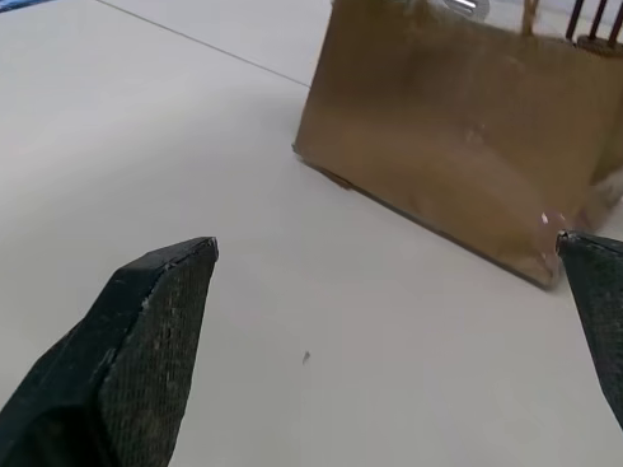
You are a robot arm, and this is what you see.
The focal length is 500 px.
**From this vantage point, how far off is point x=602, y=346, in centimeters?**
Maybe 8.5 cm.

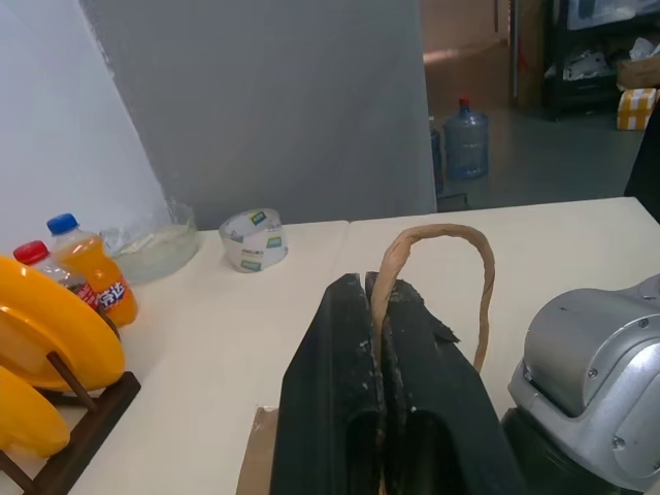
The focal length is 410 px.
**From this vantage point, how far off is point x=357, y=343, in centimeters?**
Maybe 6.5 cm.

